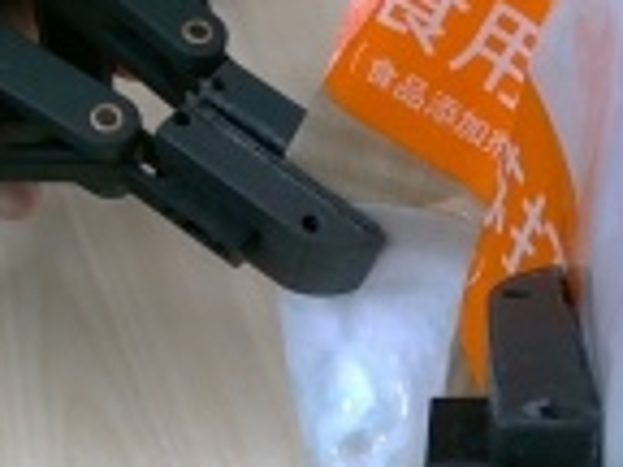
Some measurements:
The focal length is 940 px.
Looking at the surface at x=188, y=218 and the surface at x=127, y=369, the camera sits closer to the surface at x=188, y=218.
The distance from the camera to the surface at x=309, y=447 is 221 mm.
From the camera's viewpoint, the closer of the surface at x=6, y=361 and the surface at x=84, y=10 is the surface at x=84, y=10.
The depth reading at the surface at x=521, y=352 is 87 mm.
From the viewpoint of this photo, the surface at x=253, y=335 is 248 mm away.
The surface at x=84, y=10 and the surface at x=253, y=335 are 95 mm apart.
